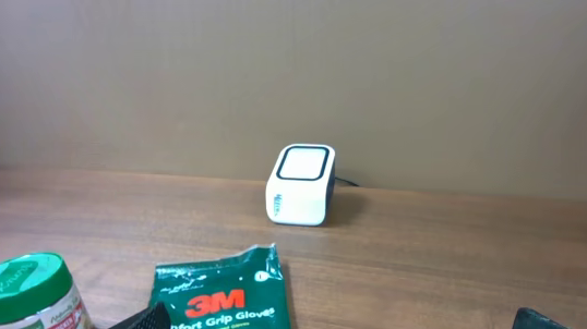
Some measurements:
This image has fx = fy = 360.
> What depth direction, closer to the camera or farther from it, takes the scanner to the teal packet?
Closer
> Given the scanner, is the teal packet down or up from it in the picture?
Down
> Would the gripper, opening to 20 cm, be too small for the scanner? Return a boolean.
False
